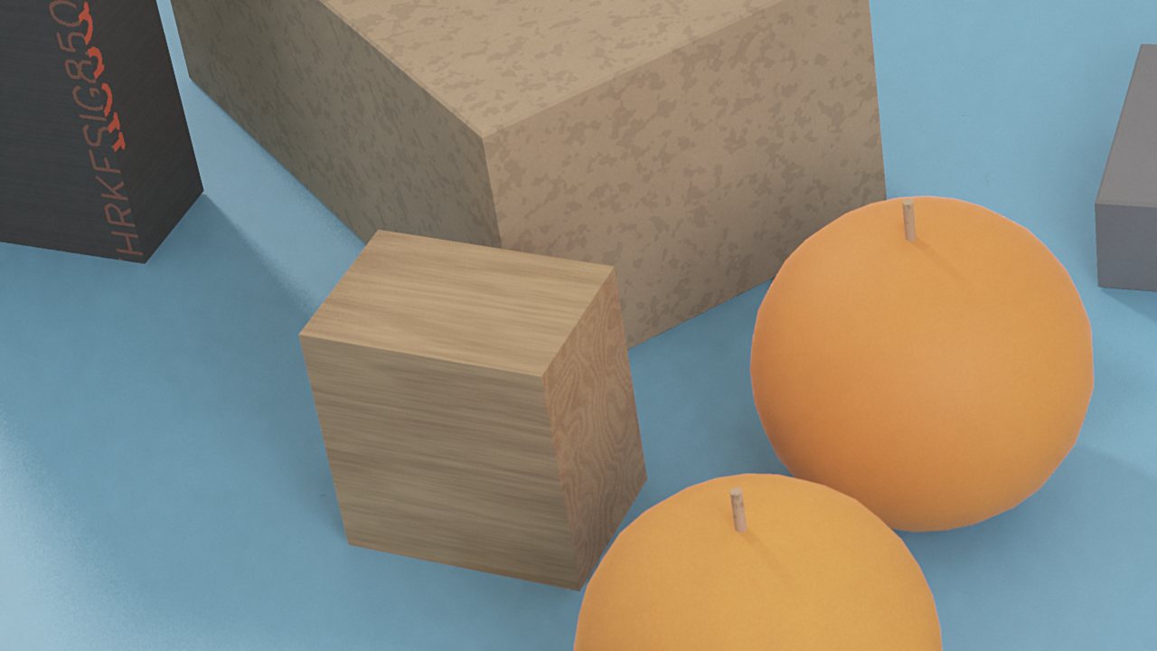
Question: Depth ordering question: the block at pixel [477, 407] in front of point [980, 20] relative to the camera?
Answer: yes

Question: Is the distance from the camera to point [606, 344] smaller than the distance from the camera to point [167, 295]?
Answer: yes

Question: In this photo, does point [804, 424] lie less than 140 cm from the point the shot was taken from?
Answer: yes

Question: Which is farther out, point [1069, 171] or point [566, 292]?
Answer: Point [1069, 171] is further away.

Question: Please report the distance between the lens and point [691, 554].
Answer: 64.9 cm.

Question: Roughly how far is point [691, 554] from point [980, 20] in the actual scene?
Answer: Estimated: 31.7 cm.

